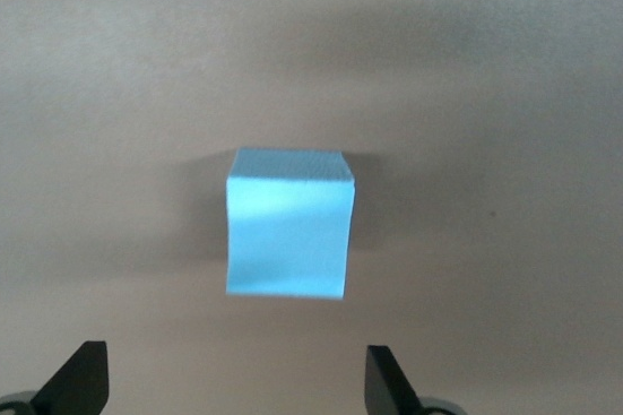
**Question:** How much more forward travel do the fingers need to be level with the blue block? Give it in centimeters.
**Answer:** about 3.6 centimeters

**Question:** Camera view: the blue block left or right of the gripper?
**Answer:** right

